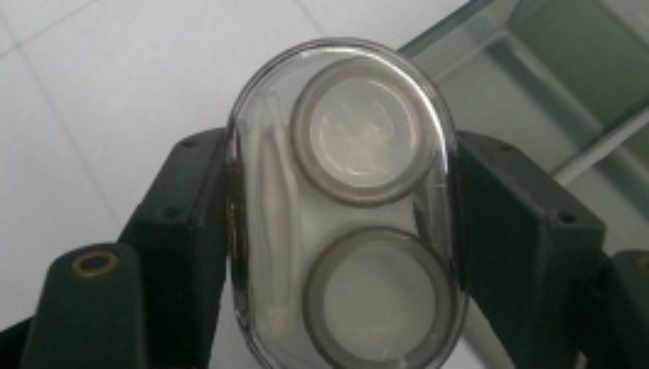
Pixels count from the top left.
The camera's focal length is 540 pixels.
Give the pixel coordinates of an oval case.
(345, 222)
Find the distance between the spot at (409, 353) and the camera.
It's 79 mm away.
